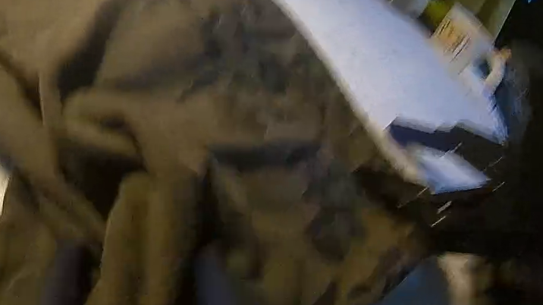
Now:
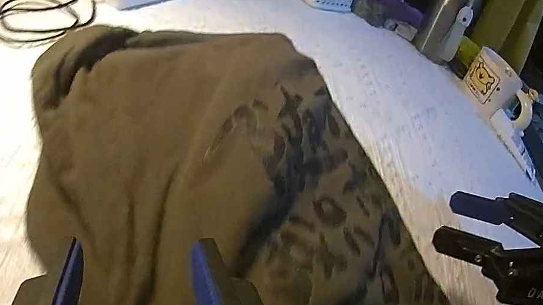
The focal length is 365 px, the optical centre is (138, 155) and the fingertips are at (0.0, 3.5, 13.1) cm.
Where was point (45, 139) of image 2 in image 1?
out of view
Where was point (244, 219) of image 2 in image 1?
[177, 70]
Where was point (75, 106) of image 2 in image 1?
out of view
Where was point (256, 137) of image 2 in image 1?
[196, 10]
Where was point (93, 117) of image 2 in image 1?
out of view
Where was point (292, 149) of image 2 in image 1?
[230, 22]
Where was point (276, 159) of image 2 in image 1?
[211, 28]
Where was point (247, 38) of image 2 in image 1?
out of view
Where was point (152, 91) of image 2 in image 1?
out of view
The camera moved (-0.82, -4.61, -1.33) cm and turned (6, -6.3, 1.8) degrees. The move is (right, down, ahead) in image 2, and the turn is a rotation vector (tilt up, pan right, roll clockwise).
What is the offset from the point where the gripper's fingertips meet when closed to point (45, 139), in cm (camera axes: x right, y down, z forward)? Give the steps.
Same point in image 1: out of view, so can't triangulate
Estimated depth ≈ 22.4 cm
Right of the camera ≈ -5.9 cm
Down from the camera ≈ -1.0 cm
From the fingertips = (right, down, depth) − fingertips = (-5.9, -1.0, 22.4) − (0.0, 3.5, 13.1) = (-5.9, -4.5, 9.3) cm
Between the fingers? no
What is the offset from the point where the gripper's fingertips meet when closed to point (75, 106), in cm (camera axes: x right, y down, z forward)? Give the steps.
Same point in image 1: out of view, so can't triangulate
Estimated depth ≈ 23.7 cm
Right of the camera = (x − centre x) × depth ÷ focal length = (75 − 138) × 23.7 ÷ 365 = -4.1 cm
Down from the camera = (y − centre y) × depth ÷ focal length = (106 − 155) × 23.7 ÷ 365 = -3.2 cm
From the fingertips = (right, down, depth) − fingertips = (-4.1, -3.2, 23.7) − (0.0, 3.5, 13.1) = (-4.1, -6.7, 10.6) cm
Between the fingers? no
